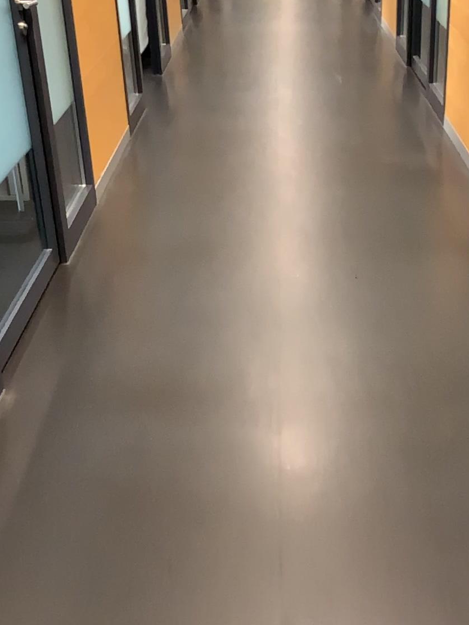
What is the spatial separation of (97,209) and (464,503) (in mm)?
2431

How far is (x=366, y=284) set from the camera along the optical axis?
328 centimetres

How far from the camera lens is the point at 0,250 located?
330 centimetres

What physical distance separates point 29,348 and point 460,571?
1.61 meters

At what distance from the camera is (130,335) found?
3.04 meters

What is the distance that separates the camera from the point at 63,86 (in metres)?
3.63

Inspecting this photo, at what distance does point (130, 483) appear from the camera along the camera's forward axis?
7.72ft

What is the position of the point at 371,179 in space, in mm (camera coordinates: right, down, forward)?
(658, -638, 4244)

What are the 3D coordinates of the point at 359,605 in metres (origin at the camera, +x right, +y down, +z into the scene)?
(0.26, 0.62, 1.95)

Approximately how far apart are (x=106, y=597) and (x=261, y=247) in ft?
6.14

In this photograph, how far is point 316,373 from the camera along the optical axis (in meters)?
2.77

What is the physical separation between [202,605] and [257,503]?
1.11 feet

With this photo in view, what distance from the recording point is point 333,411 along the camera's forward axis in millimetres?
2584

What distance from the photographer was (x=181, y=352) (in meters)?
2.92

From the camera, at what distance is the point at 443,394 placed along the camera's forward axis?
8.61ft

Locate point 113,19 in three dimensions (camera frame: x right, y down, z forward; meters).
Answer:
(-0.64, -1.56, 4.67)
